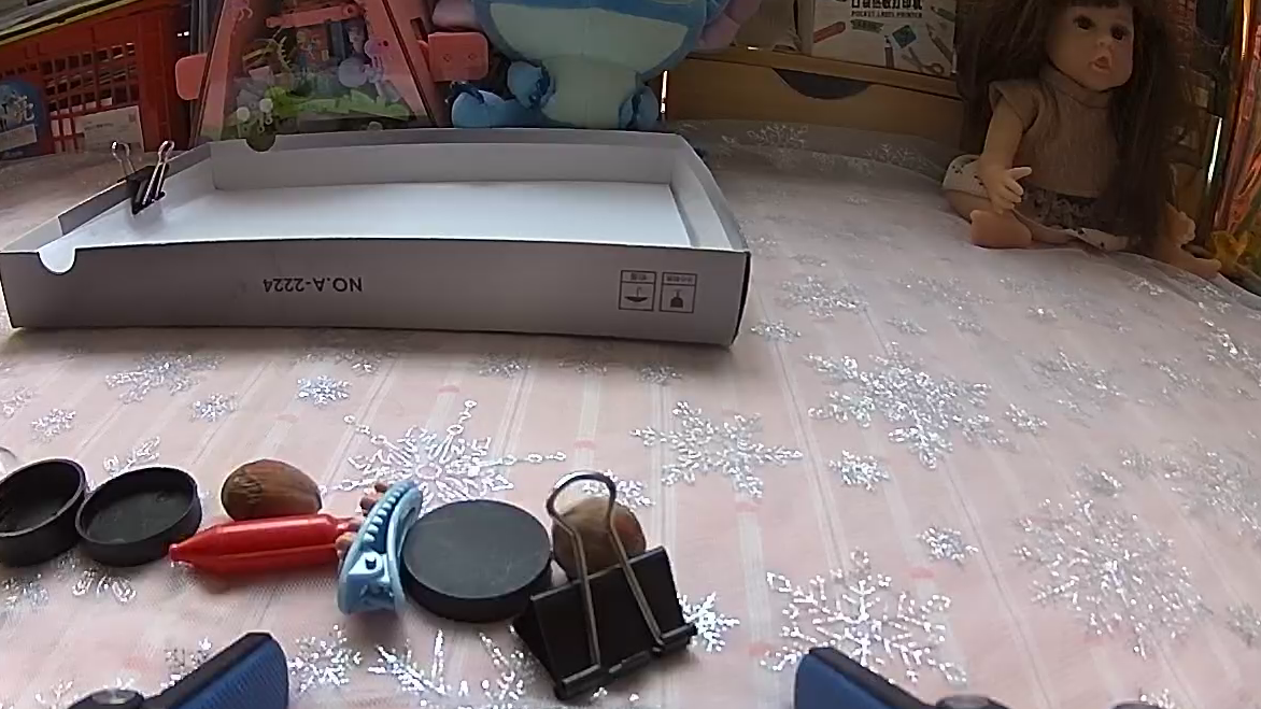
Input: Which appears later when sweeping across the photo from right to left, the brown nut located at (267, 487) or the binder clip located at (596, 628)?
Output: The brown nut
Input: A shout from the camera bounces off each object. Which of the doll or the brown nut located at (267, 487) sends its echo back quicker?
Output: The brown nut
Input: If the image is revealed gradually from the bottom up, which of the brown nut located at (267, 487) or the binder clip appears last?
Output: The brown nut
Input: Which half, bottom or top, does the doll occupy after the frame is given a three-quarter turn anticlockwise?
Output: Bottom
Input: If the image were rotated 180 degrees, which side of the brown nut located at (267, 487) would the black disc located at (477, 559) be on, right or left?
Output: Left
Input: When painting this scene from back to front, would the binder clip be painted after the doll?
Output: Yes
